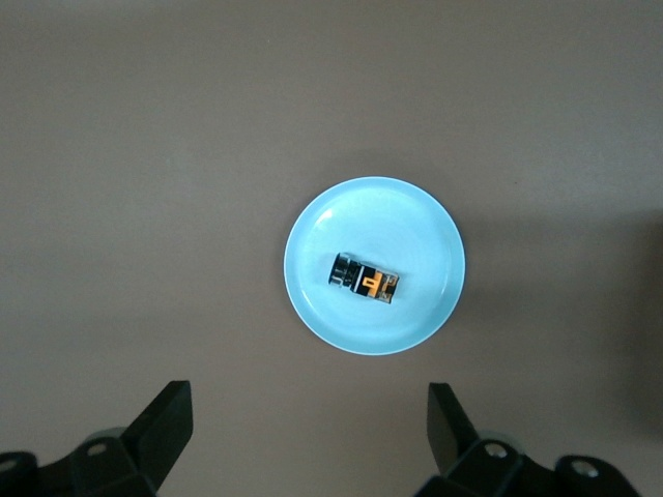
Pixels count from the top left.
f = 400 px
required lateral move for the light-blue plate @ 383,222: right
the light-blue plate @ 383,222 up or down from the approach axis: up
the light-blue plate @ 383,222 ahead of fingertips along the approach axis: 264 millimetres
